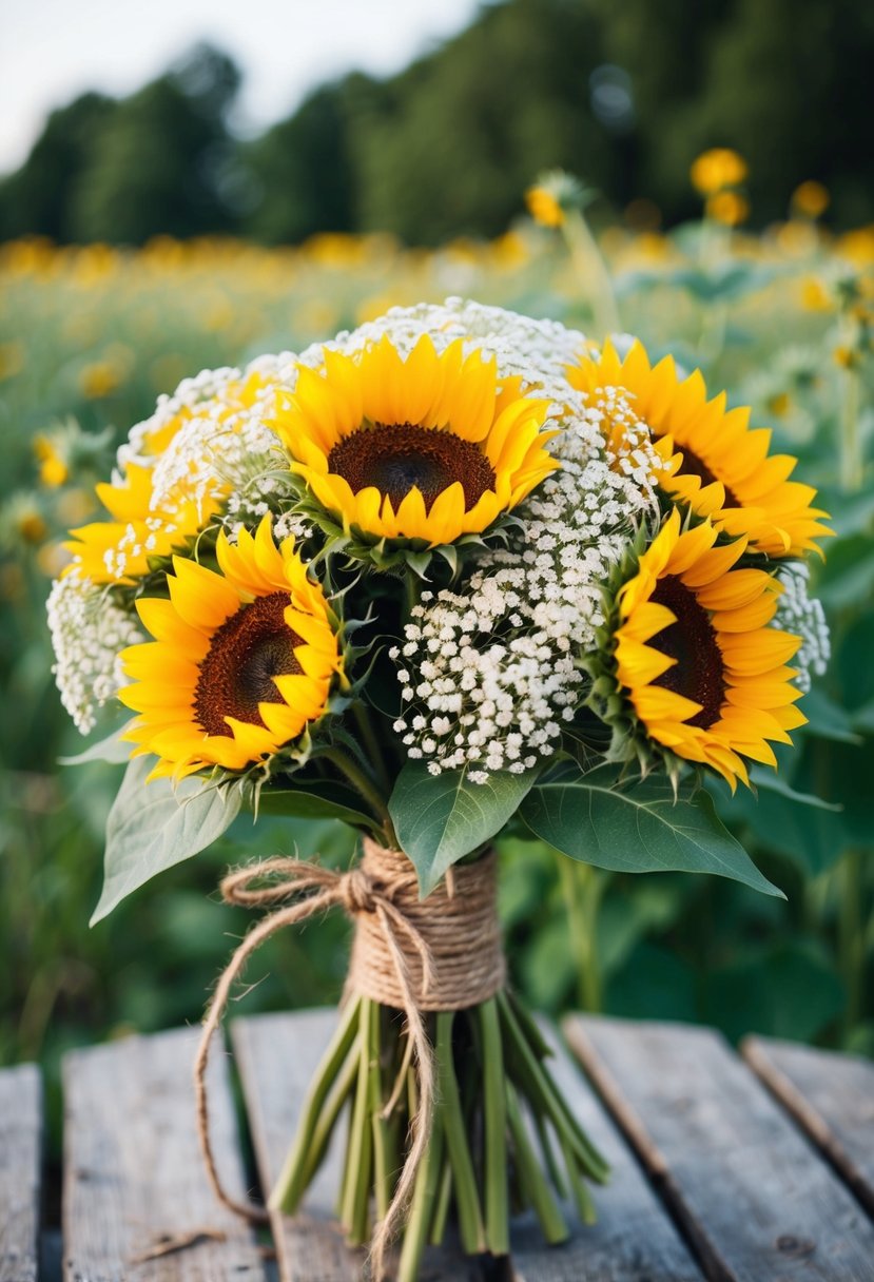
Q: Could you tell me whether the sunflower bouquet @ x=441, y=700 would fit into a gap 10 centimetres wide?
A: No.
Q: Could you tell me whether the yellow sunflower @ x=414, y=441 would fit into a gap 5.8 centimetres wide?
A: No.
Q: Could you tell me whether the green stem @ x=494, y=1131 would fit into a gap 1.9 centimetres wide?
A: Yes.
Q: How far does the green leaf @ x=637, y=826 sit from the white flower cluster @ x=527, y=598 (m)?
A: Straight line: 0.101 metres.
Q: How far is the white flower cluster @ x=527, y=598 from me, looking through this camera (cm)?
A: 70.0 centimetres, roughly.
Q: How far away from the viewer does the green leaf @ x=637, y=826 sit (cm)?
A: The green leaf @ x=637, y=826 sits about 72.3 centimetres away.
